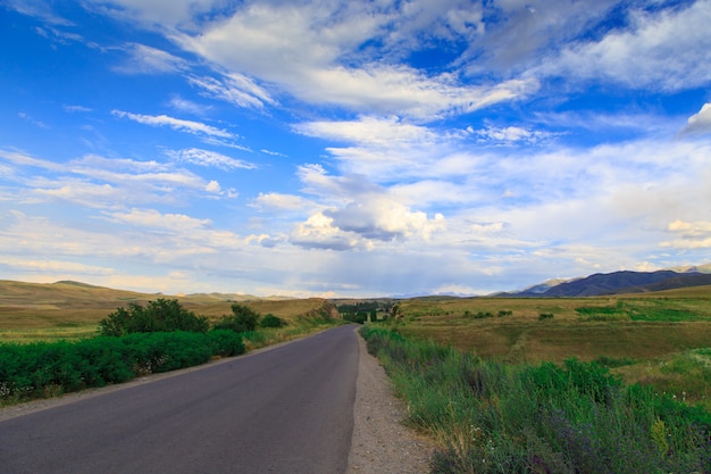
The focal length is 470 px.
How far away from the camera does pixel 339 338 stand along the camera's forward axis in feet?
175

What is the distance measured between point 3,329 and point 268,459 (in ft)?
195

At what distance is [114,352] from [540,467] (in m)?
14.7

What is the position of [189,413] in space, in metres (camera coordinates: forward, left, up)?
(9.95, 3.51, -3.71)

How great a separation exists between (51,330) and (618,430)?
194 feet

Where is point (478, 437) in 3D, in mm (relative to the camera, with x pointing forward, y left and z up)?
(6934, -1812, -2940)

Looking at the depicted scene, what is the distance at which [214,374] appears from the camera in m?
17.8

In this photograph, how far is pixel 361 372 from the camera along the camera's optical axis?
67.9 ft

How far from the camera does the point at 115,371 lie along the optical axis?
15.0 metres

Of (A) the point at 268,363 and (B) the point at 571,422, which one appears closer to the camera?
(B) the point at 571,422

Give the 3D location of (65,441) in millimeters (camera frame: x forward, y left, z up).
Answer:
(7320, 4506, -3175)

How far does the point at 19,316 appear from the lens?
221ft

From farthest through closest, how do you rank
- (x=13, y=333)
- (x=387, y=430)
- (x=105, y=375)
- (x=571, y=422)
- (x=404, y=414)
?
1. (x=13, y=333)
2. (x=105, y=375)
3. (x=404, y=414)
4. (x=387, y=430)
5. (x=571, y=422)

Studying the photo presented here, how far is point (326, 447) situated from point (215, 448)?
1.75m

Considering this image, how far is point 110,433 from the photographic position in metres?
7.90

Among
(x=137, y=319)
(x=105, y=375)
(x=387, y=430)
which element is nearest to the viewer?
(x=387, y=430)

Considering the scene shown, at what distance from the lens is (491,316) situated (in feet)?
251

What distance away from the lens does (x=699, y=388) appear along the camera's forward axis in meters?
16.0

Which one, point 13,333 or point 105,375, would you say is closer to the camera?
point 105,375

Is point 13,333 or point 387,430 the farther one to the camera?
point 13,333

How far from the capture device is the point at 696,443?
5254mm

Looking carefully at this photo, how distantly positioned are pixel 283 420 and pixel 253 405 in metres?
1.86

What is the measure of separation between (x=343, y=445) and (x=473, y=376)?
4326mm
